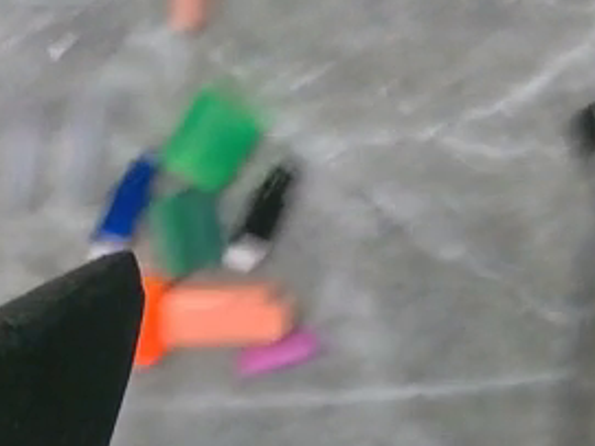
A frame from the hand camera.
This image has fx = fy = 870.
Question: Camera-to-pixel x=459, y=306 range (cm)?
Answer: Approx. 35.2 cm.

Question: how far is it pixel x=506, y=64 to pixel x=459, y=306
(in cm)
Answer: Approx. 10.0 cm.

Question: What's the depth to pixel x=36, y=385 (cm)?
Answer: Approx. 11.7 cm.

